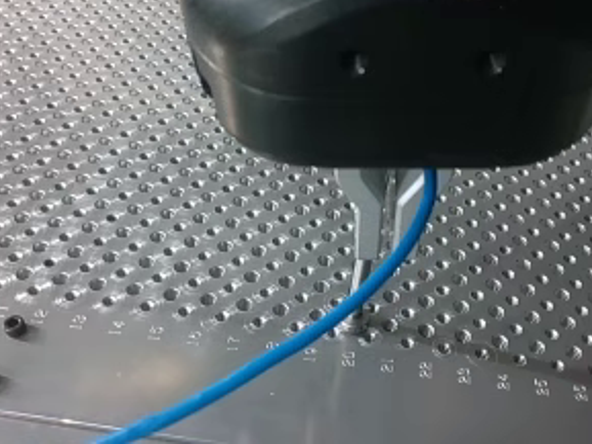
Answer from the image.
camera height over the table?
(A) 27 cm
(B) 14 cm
A

